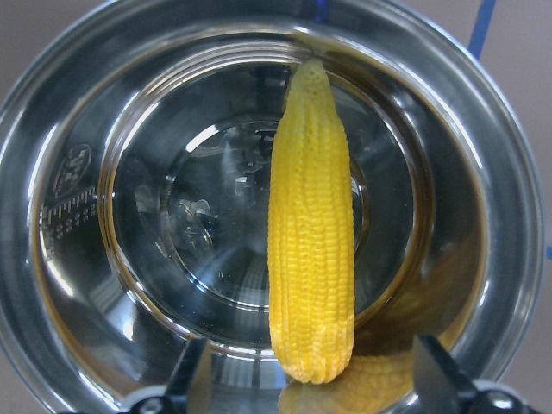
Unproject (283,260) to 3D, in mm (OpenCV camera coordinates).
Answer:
(2, 31, 227)

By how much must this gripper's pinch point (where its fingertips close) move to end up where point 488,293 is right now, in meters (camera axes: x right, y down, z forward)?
(0.087, -0.017, 0.027)

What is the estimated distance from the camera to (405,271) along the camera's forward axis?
0.839 feet

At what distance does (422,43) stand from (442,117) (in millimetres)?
35

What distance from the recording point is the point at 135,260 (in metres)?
0.26

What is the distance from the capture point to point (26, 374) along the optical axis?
0.19 metres

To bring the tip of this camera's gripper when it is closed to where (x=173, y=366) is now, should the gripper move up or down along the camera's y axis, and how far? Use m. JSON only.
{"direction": "down", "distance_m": 0.040}

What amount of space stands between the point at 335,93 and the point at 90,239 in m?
0.16

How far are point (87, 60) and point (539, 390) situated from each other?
441mm

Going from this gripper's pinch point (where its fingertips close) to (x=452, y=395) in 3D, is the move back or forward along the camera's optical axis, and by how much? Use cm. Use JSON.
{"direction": "back", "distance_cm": 4.4}

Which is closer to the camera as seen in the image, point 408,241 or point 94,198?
point 94,198

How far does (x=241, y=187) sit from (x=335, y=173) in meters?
0.08

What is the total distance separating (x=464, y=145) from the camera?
0.18 m

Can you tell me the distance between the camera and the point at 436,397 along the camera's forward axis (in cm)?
12.8

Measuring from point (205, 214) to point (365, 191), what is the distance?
11.0 cm

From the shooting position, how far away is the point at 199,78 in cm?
21.3

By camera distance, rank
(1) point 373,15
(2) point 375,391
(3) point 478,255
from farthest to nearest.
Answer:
(2) point 375,391 > (3) point 478,255 > (1) point 373,15

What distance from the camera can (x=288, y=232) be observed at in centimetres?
22.2

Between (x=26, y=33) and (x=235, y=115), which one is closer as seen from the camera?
(x=235, y=115)

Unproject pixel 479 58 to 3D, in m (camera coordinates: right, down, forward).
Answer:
(0.143, -0.106, 0.285)

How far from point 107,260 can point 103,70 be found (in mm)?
126

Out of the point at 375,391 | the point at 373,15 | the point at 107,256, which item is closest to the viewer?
the point at 373,15

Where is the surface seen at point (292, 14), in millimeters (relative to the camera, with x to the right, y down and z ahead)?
(5, -77, 159)

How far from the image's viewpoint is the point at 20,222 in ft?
0.59

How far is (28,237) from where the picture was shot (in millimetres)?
184

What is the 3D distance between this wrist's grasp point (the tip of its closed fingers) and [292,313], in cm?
7.3

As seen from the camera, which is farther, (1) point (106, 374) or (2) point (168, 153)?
(2) point (168, 153)
